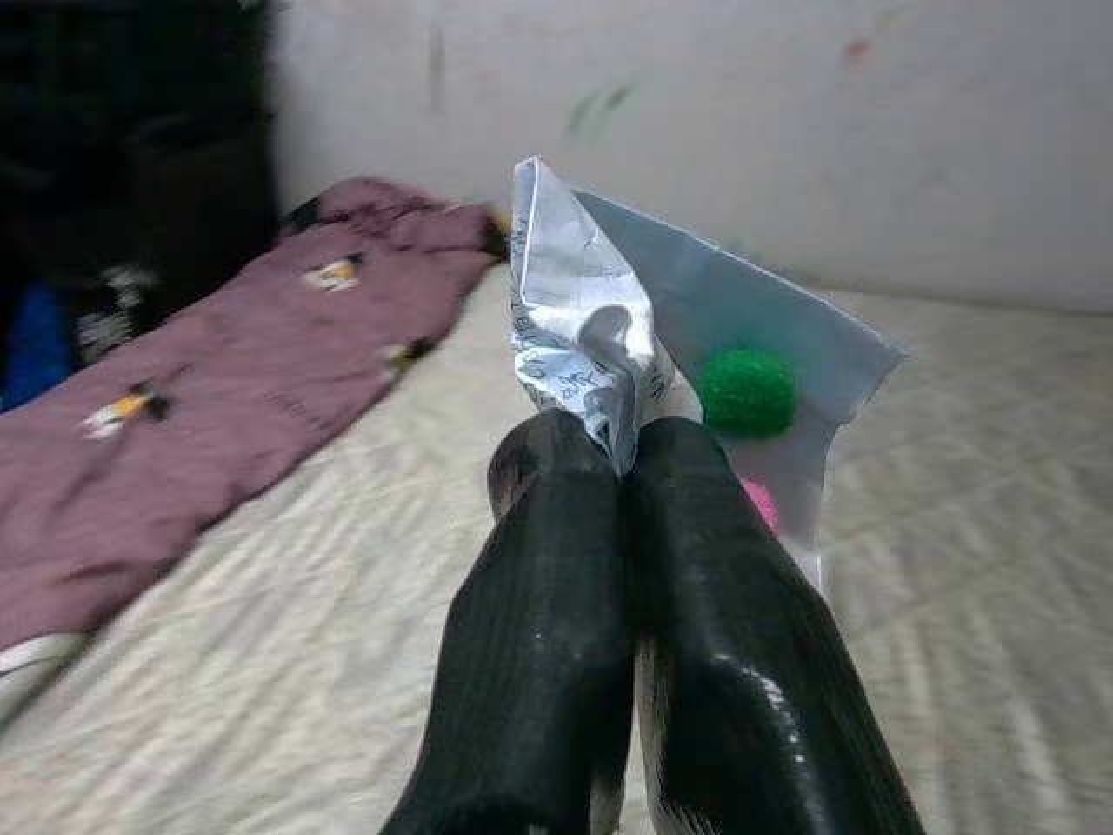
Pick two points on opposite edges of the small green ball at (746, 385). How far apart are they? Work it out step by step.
Actual size: about 1.8 cm
Endpoints: (746, 348), (746, 439)
Apparent size = 439 - 348 = 91 px
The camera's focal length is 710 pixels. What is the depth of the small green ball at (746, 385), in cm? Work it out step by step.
Distance = focal length * actual size / apparent size = 710 * 1.8 / 91 = 14.0 cm
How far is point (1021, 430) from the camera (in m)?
0.85
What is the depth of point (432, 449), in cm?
81.1
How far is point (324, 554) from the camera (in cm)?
66.3
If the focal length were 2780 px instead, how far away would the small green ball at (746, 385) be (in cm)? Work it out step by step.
Distance = focal length * actual size / apparent size = 2780 * 1.8 / 91 = 55.0 cm
